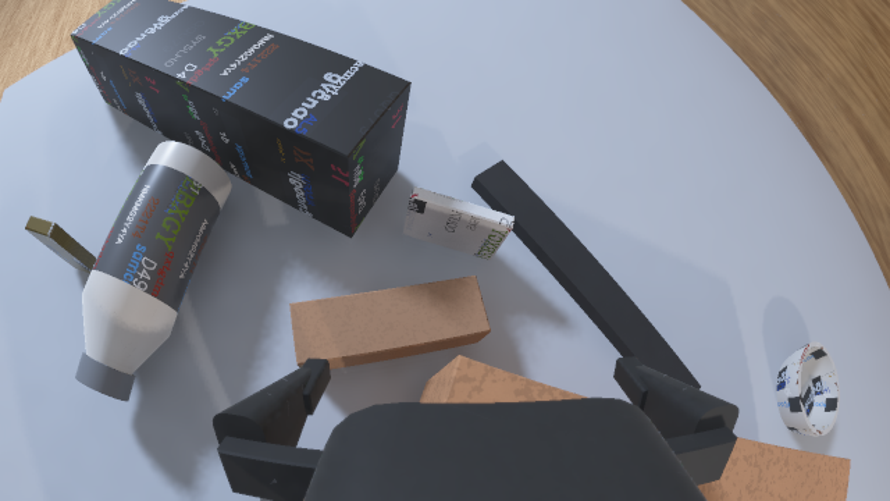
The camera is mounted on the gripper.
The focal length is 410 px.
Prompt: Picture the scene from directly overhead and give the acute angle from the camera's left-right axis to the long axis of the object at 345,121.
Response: approximately 25 degrees

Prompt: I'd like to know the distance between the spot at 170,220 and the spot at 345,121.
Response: approximately 9.5 centimetres

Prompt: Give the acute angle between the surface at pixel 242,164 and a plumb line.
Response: approximately 0 degrees

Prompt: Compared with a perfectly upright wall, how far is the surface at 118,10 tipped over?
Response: approximately 90 degrees

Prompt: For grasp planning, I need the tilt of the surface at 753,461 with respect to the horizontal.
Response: approximately 0 degrees

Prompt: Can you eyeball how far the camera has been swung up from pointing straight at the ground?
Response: approximately 27 degrees

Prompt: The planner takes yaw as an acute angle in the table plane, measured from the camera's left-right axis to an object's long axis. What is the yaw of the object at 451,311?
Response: approximately 13 degrees

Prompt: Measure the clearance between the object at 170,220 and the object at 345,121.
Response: approximately 1.4 centimetres

